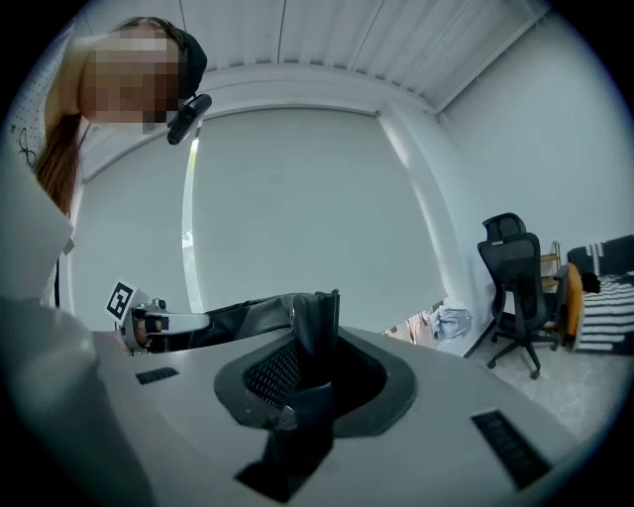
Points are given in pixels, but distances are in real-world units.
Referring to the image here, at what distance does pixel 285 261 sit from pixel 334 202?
47.2 cm

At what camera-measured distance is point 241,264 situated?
2.416 feet

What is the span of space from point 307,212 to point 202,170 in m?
0.760

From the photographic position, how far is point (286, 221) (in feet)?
2.711

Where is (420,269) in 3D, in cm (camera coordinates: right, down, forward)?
(75.4, 13.8, 98.1)

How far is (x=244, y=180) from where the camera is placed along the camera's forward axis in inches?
31.81

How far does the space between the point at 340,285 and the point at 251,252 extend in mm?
529

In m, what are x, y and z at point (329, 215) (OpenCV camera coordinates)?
(0.063, -0.218, 0.888)

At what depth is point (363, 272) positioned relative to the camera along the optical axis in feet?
2.891

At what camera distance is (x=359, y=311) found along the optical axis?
84.1cm

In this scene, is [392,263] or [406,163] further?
[406,163]

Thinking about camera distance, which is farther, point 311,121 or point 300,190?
point 311,121

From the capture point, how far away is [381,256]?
92.5 centimetres

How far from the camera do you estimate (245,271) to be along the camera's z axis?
2.414 feet

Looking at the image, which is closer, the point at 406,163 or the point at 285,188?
the point at 285,188

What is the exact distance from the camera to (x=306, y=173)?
0.903m

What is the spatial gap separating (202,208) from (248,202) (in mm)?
283
